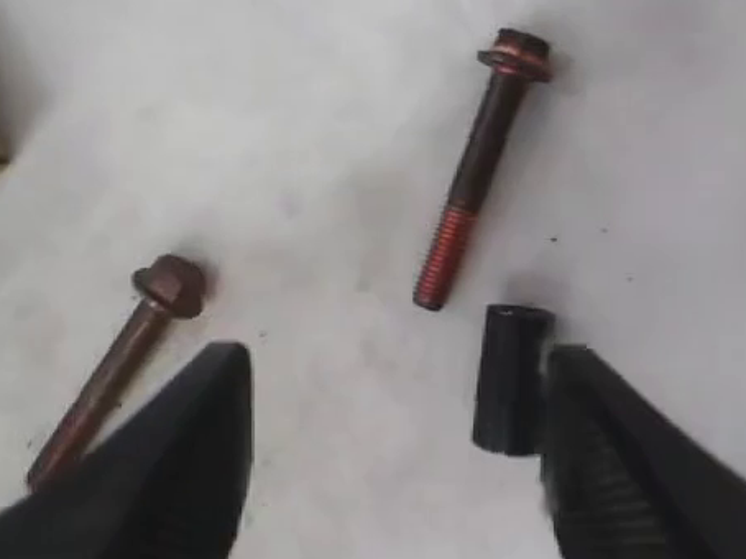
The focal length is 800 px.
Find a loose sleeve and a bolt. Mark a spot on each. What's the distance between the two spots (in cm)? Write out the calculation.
Loose sleeve: at (513, 377), depth: about 19.7 cm
Bolt: at (477, 168), depth: about 20.6 cm
Difference across the image: about 5.2 cm
Depth difference = 20.6 - 19.7 = 0.9 cm
Total distance = sqrt(difference across the image^2 + depth difference^2) = sqrt(5.2^2 + 0.9^2) = 5.3 cm
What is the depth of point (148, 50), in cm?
23.2
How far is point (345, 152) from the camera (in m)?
0.220
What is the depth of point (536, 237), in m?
0.210
